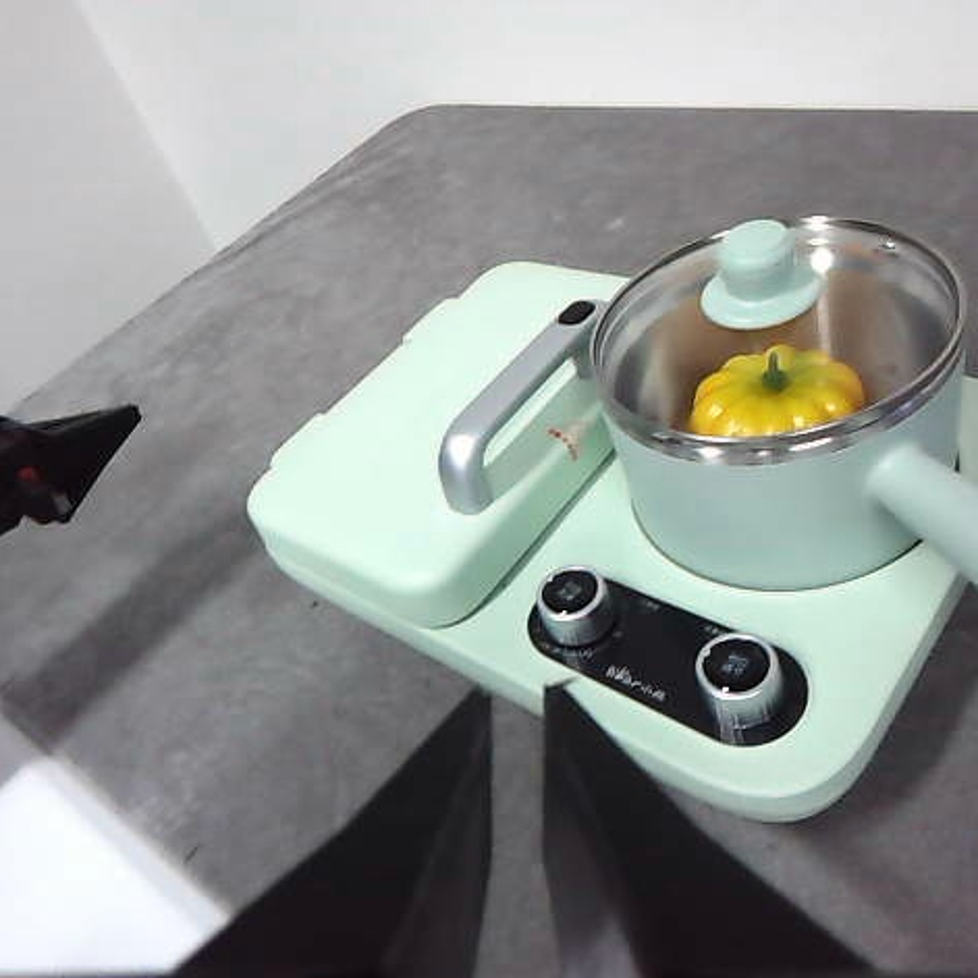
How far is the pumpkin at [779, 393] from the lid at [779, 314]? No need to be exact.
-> 0.06 m
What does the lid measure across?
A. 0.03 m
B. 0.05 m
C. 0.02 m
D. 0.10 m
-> D
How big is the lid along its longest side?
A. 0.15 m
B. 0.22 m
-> A
